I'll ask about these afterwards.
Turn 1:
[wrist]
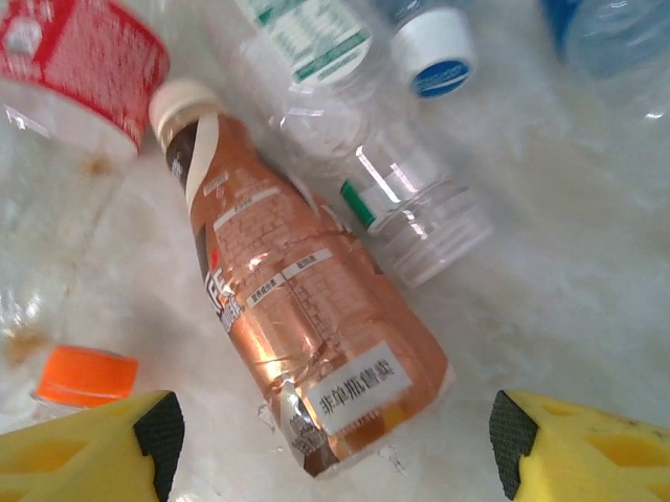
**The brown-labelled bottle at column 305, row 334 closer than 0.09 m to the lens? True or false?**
false

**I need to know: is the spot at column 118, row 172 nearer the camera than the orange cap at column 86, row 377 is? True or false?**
false

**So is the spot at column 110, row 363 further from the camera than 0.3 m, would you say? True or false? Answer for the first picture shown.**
false

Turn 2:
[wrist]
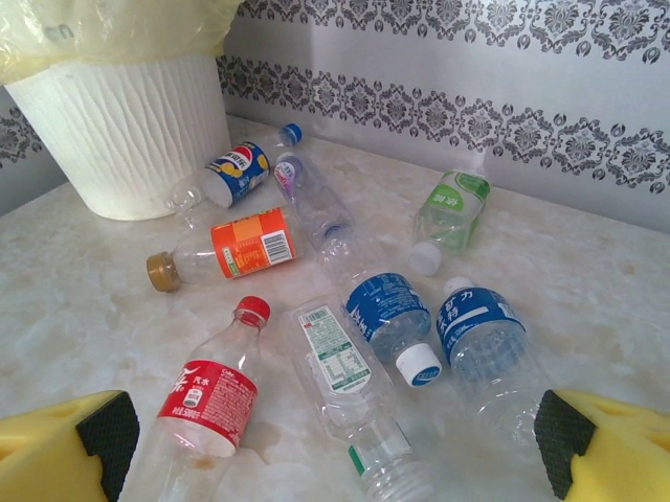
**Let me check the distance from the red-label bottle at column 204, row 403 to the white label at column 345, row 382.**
About 0.098 m apart.

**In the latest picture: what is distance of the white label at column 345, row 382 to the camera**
Around 0.290 m.

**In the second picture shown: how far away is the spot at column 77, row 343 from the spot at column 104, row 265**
I get 0.113 m.

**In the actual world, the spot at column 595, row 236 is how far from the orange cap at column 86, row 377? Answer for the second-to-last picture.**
My estimate is 0.211 m.

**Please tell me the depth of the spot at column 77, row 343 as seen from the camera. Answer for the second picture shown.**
Looks like 0.400 m.

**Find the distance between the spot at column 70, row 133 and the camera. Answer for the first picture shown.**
Estimated at 0.167 m.

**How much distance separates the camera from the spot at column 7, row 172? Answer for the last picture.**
Depth: 0.611 m.

